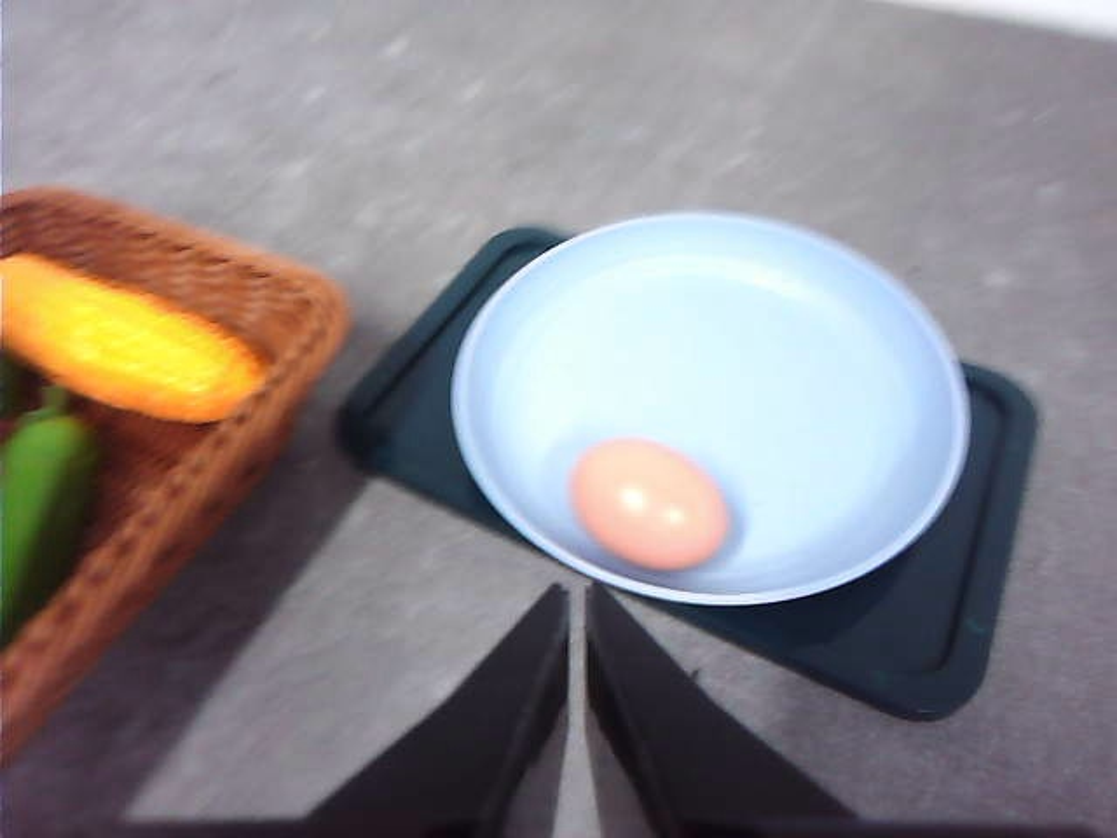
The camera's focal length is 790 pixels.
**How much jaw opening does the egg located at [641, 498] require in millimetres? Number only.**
57

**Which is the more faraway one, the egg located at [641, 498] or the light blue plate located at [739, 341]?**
light blue plate

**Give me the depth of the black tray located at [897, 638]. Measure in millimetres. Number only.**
275

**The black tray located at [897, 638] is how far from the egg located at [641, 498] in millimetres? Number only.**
102

